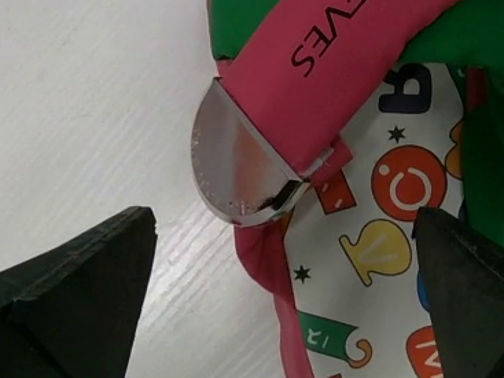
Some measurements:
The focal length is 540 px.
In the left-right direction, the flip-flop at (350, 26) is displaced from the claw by 18 mm to the right.
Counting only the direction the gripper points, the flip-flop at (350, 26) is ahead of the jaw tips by 35 mm.
